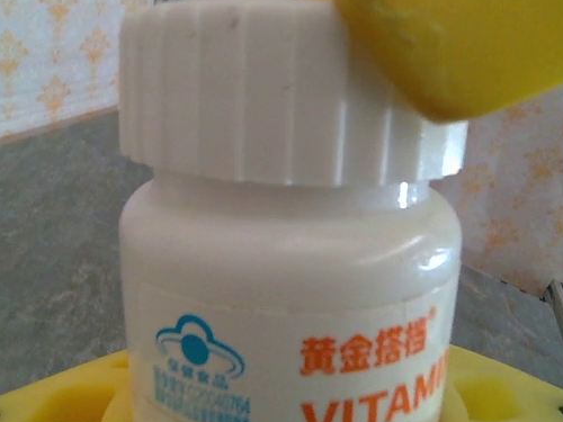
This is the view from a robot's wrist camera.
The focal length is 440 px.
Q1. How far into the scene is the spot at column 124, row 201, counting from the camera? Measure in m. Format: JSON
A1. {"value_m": 0.504}

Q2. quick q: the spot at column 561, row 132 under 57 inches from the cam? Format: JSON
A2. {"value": true}

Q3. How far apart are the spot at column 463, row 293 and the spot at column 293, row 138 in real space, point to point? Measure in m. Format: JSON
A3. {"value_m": 0.580}

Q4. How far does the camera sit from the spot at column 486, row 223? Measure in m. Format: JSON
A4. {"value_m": 0.683}

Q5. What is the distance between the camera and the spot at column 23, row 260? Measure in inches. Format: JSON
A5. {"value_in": 15.2}

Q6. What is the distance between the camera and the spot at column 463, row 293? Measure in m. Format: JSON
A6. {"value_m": 0.568}

